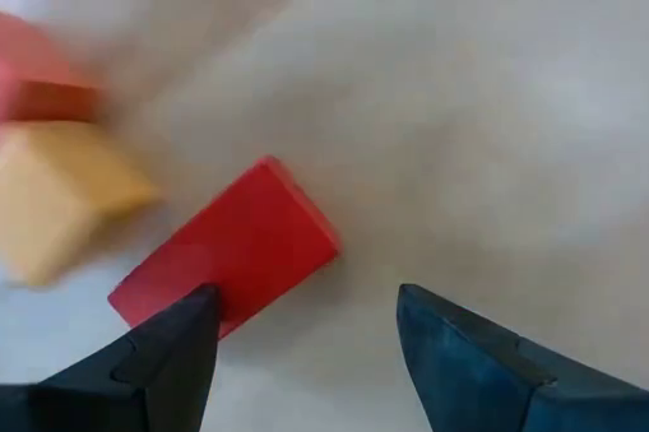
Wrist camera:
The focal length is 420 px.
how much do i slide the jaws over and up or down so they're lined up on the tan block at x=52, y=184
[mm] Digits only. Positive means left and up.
[59, 35]
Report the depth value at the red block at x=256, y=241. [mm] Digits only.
98
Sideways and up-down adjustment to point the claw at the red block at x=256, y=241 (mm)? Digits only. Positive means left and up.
[14, 20]
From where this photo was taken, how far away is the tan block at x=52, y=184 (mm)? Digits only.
90
